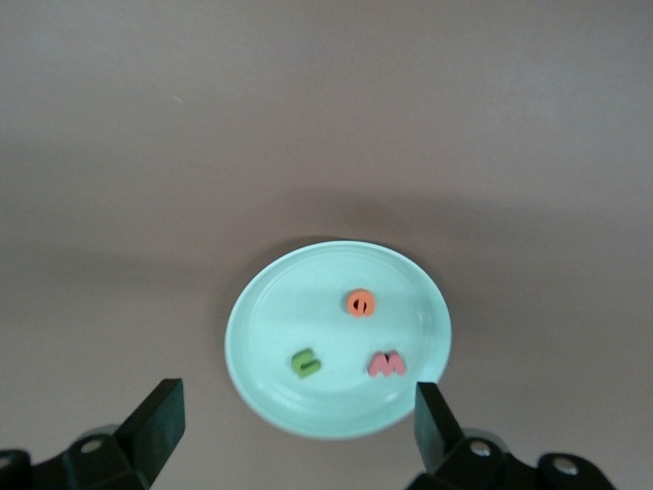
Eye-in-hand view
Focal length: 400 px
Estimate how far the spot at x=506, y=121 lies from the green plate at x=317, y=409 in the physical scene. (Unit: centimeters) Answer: 31.1 centimeters
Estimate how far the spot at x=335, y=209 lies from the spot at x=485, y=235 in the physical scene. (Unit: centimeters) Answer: 13.6 centimeters
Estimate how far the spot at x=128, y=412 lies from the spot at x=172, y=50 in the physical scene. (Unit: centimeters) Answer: 33.2 centimeters
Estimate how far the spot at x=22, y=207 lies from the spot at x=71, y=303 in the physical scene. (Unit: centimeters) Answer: 8.9 centimeters
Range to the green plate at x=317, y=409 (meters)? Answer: 0.385 meters
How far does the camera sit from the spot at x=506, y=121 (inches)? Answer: 12.6 inches
